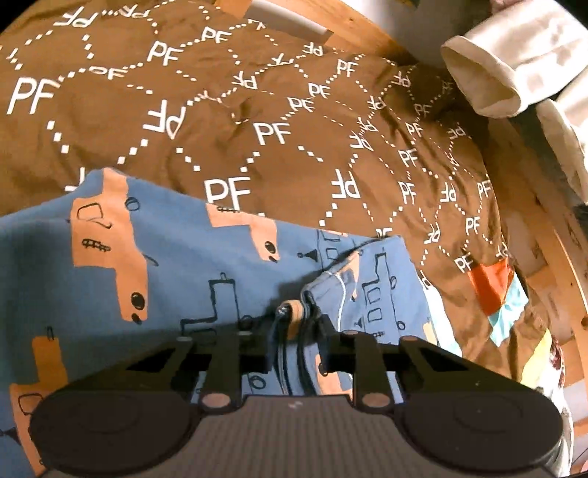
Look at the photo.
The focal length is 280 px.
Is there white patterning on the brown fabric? Yes, there is.
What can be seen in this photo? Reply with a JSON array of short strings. ["brown patterned fabric", "blue patterned fabric", "black gripper", "wooden surface"]
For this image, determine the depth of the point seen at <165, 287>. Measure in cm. It's roughly 12.1 cm from the lens.
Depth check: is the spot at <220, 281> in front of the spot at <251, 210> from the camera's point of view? Yes.
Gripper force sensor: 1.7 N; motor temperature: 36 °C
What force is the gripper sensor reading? The gripper force sensor reads 1.7 N.
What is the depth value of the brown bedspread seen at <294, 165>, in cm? 19.7 cm, roughly.
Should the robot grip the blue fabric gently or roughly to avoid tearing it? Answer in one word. Gently
